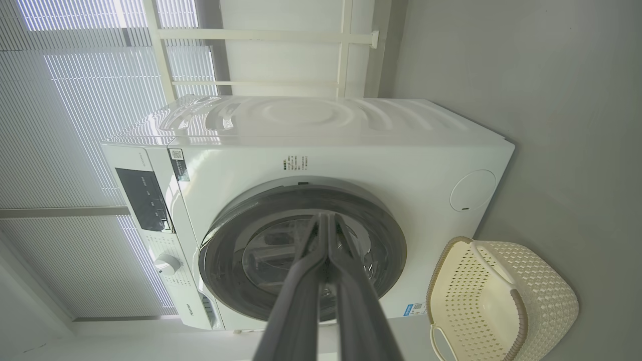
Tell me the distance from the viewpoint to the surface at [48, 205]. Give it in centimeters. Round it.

159 cm

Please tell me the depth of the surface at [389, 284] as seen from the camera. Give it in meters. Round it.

0.63 m

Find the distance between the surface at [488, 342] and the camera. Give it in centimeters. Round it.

58 cm

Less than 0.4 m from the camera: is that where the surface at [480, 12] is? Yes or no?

no

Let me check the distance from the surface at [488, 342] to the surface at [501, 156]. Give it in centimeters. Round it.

44 cm

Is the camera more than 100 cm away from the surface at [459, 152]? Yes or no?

no

